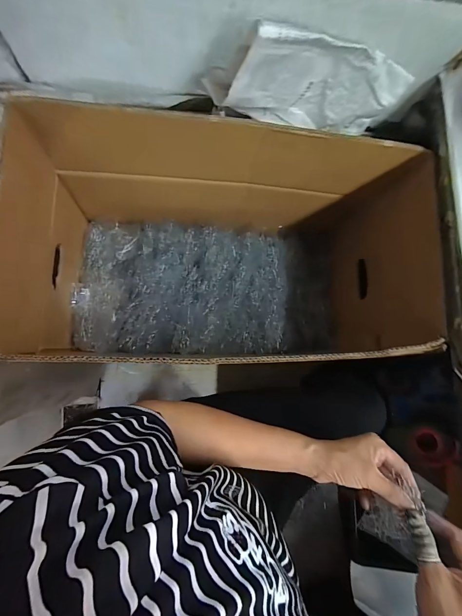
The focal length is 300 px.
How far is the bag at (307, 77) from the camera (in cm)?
42.4
